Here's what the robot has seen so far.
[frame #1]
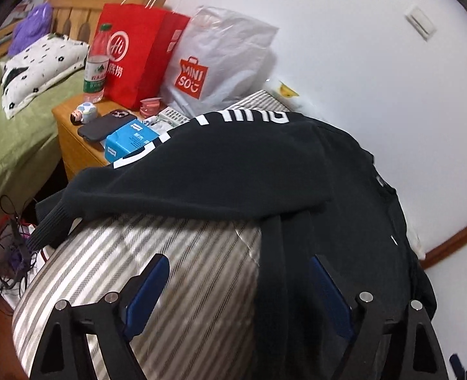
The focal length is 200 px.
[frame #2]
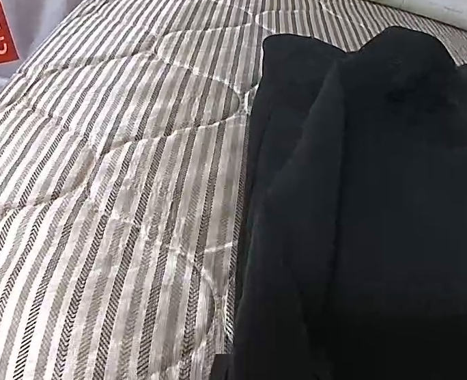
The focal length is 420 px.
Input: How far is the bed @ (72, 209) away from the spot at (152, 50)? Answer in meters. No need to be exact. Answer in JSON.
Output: {"answer_m": 0.17}
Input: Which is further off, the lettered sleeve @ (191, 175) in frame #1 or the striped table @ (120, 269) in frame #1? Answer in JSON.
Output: {"answer": "lettered sleeve"}
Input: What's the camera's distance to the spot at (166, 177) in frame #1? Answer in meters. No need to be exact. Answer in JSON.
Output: {"answer_m": 0.18}
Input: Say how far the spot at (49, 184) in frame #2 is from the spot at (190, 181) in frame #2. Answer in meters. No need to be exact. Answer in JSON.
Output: {"answer_m": 0.07}
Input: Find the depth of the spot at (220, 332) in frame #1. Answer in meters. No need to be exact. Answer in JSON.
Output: {"answer_m": 0.12}
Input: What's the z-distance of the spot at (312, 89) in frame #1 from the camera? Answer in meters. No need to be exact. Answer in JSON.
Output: {"answer_m": 0.47}
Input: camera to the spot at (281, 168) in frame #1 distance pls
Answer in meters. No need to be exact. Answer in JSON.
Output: {"answer_m": 0.24}
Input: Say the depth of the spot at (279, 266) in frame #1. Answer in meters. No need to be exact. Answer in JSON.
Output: {"answer_m": 0.16}
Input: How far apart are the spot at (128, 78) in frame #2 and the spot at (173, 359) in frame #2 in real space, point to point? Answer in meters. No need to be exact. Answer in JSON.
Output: {"answer_m": 0.20}
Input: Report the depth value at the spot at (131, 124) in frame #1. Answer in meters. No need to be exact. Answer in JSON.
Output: {"answer_m": 0.35}
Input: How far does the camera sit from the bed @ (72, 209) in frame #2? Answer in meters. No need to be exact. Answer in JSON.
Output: {"answer_m": 0.19}
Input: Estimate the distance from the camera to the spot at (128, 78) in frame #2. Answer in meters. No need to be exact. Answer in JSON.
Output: {"answer_m": 0.28}
